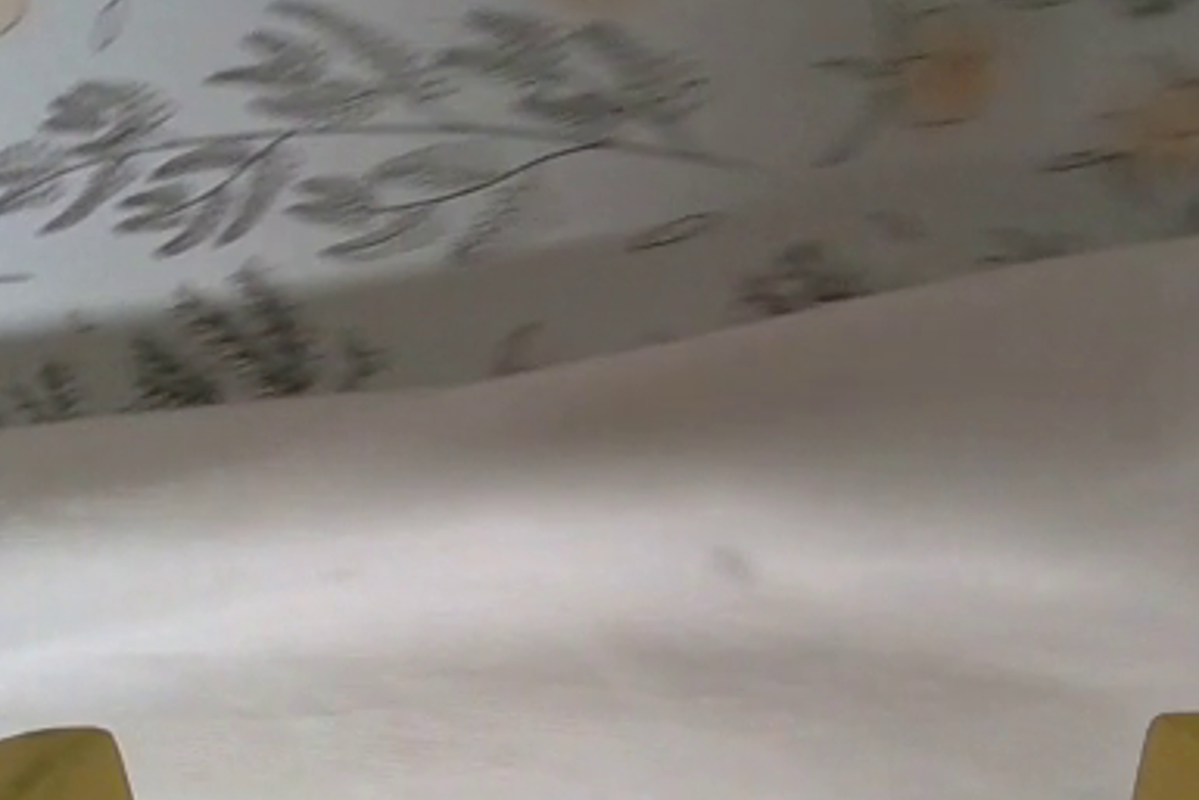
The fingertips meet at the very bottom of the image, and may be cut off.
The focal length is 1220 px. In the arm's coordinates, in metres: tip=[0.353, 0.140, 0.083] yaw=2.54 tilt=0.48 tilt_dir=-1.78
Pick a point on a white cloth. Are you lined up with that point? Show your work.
White cloth: at (705, 692)
Going straight down, the gripper lands at: (720, 605)
Offset right in the image ≈ -0.002 m
Offset up in the image ≈ -0.013 m
Image right, in the arm's axes = (cos(yaw), sin(yaw)) = (cos(2.54), sin(2.54)) = (-0.824, 0.566)
Image up, in the arm's axes = (-sin(yaw), cos(yaw)) = (-0.566, -0.824)
Move = offset right × image right + offset up × image up = -0.002 × (-0.824, 0.566) + (-0.013) × (-0.566, -0.824) = (0.009, 0.010) m
New position = tip + move = (0.353, 0.140) + (0.009, 0.010) = (0.362, 0.150) m
Length of the move = √(0.009² + 0.010²) = 0.013 m
Lined up (within 0.02 m)? 0.013 < 0.02, so yes
